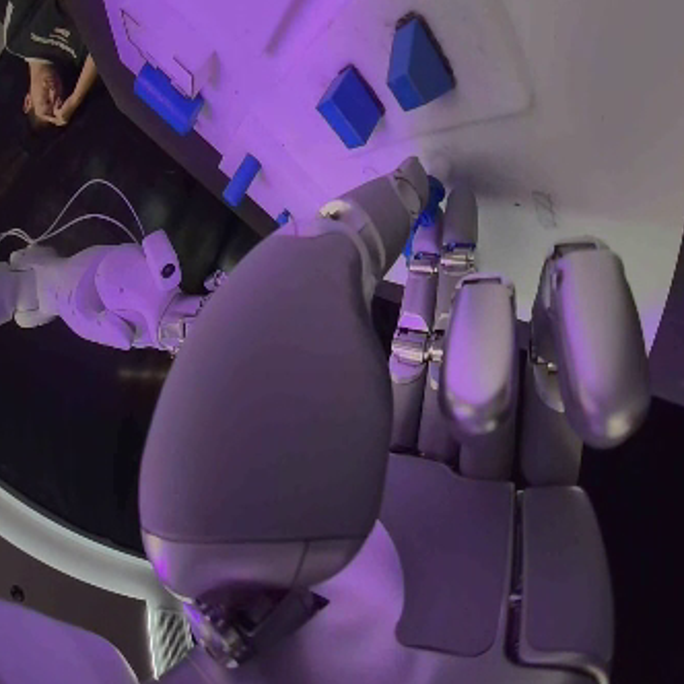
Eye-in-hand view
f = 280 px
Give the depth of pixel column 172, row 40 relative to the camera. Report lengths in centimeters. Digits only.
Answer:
11.4
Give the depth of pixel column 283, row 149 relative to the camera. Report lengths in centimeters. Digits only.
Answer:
19.4
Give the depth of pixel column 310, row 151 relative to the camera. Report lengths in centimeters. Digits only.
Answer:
17.8
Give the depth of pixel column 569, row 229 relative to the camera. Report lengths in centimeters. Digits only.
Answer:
9.5
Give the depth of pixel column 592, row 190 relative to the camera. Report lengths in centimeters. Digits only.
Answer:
7.1
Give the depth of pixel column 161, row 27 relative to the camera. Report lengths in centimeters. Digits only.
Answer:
10.9
